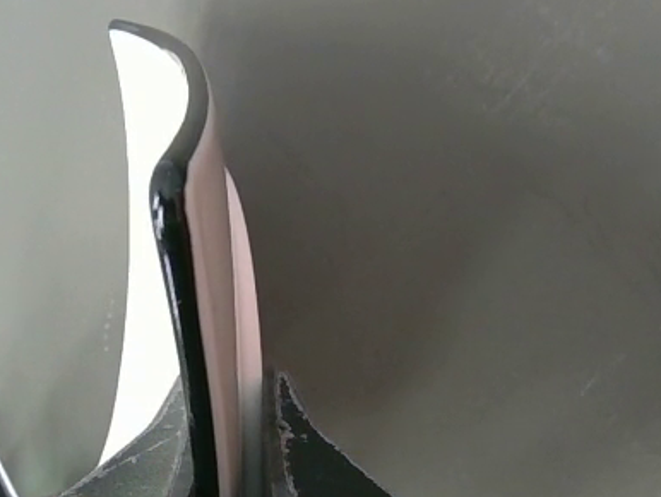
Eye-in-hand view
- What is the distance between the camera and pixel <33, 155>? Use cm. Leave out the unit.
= 36.2
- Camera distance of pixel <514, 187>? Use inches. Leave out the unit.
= 8.5
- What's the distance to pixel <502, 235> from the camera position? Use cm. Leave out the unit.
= 21.8
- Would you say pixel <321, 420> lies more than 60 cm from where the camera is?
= no
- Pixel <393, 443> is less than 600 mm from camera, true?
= yes
